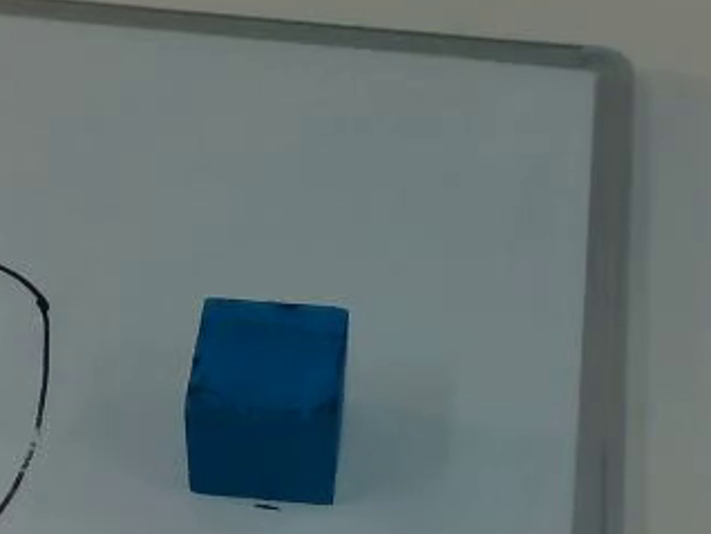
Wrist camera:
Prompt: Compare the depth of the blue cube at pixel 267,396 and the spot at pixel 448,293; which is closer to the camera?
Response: the blue cube at pixel 267,396

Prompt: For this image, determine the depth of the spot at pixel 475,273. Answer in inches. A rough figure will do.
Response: 21 inches

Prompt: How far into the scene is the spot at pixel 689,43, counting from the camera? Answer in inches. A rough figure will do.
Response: 26 inches

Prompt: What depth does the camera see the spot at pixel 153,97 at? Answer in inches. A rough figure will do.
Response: 25 inches

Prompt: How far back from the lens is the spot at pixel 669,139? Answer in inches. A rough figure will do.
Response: 24 inches

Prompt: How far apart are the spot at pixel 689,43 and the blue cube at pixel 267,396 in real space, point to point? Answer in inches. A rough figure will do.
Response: 13 inches

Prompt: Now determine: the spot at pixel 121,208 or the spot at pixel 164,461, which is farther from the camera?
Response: the spot at pixel 121,208

